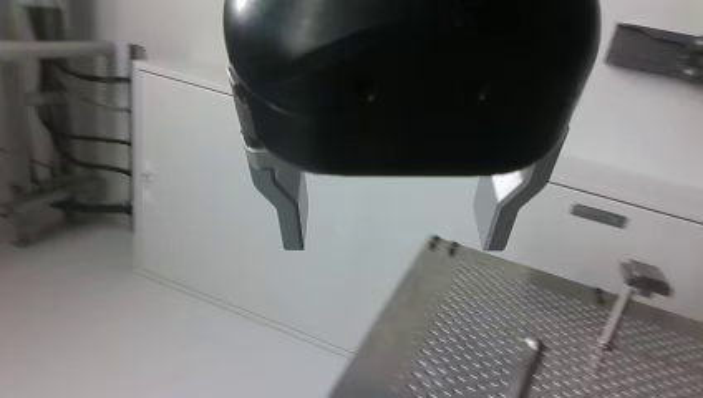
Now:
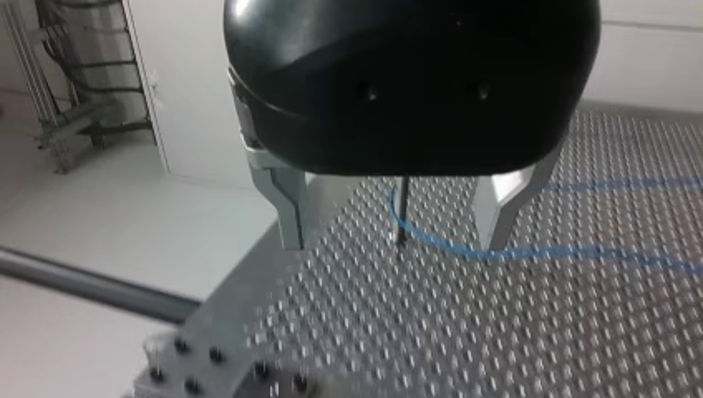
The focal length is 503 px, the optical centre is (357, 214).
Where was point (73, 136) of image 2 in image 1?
[44, 208]
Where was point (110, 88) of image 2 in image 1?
[96, 165]
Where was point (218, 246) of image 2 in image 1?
[175, 363]
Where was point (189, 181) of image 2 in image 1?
[159, 278]
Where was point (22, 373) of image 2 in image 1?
out of view
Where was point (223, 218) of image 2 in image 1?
[188, 328]
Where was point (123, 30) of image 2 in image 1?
[126, 110]
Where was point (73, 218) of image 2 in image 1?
[18, 301]
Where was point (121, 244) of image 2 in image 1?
[64, 344]
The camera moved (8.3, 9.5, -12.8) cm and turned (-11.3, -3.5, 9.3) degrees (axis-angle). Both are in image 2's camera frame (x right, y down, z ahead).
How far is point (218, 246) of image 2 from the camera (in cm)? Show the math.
In image 1: (175, 363)
Lens distortion: small
With the camera's turn undone = (175, 363) rotated by (11.3, 3.5, -9.3) degrees = (233, 282)
Shift in y = 282 - 246 = 36 px
Pixels from centre = 282 - 214 = 68 px
Depth = (focal length * move down - pixels from centre * move ahead) / shift = (503 * 9.5 - 68 * (-12.8)) / 36 = (4778.5 - (-870.4)) / 36 = 5648.9 / 36 = 156.9 cm
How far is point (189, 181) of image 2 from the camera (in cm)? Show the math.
In image 1: (159, 278)
Lens distortion: small
With the camera's turn undone = (159, 278) rotated by (11.3, 3.5, -9.3) degrees = (200, 206)
Shift in y = 206 - 181 = 25 px
Pixels from centre = 206 - 214 = -8 px
Depth = (focal length * move down - pixels from centre * move ahead) / shift = (503 * 9.5 - (-8) * (-12.8)) / 25 = (4778.5 - 102.4) / 25 = 4676.1 / 25 = 187.0 cm
